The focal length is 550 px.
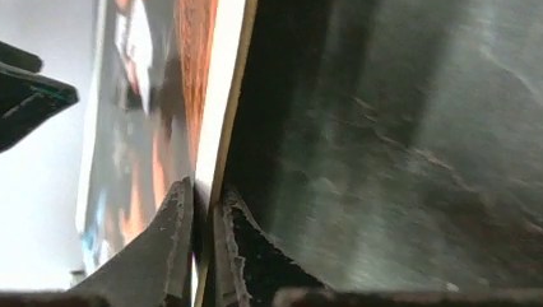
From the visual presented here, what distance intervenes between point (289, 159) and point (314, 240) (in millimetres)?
27

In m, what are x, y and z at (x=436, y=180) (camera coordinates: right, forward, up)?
(0.037, 0.131, -0.006)

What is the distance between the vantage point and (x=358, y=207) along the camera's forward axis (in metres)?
0.156

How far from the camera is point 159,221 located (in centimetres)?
11.0

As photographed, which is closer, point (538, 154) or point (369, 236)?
point (538, 154)

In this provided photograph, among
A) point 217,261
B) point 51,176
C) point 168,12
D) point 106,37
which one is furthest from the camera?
point 51,176

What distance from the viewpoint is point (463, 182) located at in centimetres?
12.4

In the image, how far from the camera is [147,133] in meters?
0.267

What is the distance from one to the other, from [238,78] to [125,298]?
64mm

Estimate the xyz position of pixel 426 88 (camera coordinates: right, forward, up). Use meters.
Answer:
(0.035, 0.131, 0.015)

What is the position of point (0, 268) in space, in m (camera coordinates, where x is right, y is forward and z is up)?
(-0.294, 0.573, -0.125)

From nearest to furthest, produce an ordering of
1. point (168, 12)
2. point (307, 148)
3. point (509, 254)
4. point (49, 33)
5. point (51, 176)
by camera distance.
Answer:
1. point (509, 254)
2. point (307, 148)
3. point (168, 12)
4. point (49, 33)
5. point (51, 176)

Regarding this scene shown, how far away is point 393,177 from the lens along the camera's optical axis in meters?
0.143

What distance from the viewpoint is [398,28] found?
0.137m

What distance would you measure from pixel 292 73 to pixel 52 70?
1.346 ft

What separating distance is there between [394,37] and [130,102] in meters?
0.203

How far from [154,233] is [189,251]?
0.011 m

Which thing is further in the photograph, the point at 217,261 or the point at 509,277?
the point at 509,277

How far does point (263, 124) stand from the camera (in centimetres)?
19.9

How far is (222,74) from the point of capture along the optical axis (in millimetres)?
128

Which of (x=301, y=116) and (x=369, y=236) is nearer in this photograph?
(x=369, y=236)

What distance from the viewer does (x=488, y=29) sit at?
0.378ft
